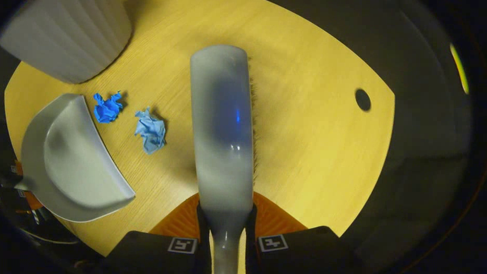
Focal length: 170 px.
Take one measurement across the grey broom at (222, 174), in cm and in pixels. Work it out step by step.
Actual span: about 3.7 cm
Edge pixels: (196, 176), (253, 173)
Span in the image = sqrt((253 - 196)^2 + (176 - 173)^2) = 57 px
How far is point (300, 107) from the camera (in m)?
0.23
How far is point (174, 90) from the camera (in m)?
0.22
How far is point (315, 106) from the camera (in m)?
0.23
